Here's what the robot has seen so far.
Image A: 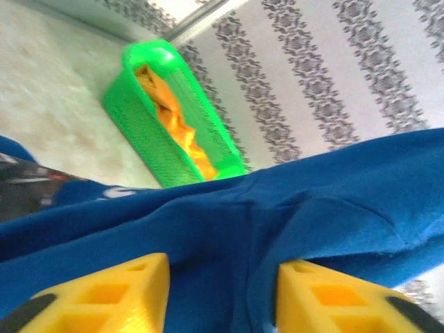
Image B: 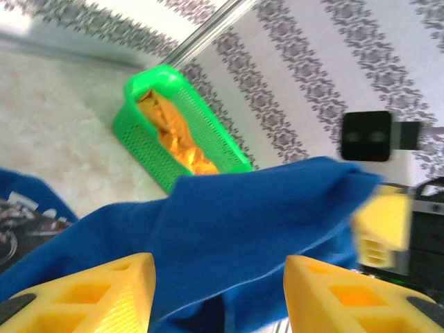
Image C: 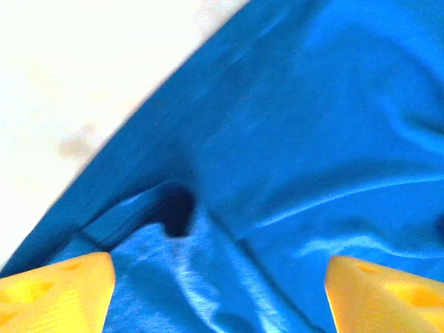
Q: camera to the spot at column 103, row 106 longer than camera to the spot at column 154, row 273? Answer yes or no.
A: no
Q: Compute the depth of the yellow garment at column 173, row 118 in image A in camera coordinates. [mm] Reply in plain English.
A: The depth is 414 mm.
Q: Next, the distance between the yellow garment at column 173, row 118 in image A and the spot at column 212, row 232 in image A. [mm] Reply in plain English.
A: Estimated: 326 mm.
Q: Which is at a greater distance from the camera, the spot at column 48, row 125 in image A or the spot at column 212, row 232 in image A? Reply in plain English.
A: The spot at column 48, row 125 in image A is further.
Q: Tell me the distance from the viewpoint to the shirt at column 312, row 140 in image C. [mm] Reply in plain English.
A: Somewhere near 174 mm.
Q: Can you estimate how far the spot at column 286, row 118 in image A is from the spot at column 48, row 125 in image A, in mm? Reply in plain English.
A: About 524 mm, straight-line.
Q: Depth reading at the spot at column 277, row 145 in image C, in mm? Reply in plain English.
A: Close to 163 mm.
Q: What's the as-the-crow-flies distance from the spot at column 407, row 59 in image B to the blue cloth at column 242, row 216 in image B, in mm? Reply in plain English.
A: ~647 mm
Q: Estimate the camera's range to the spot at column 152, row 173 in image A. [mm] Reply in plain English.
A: I'd estimate 514 mm.
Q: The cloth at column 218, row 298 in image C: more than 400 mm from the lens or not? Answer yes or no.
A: no
